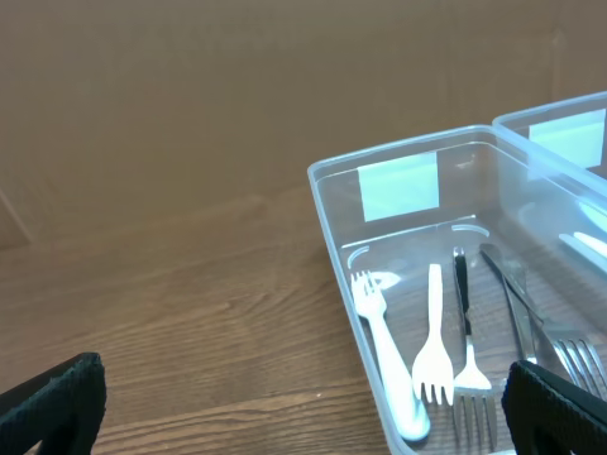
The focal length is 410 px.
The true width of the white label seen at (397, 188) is 81 millimetres.
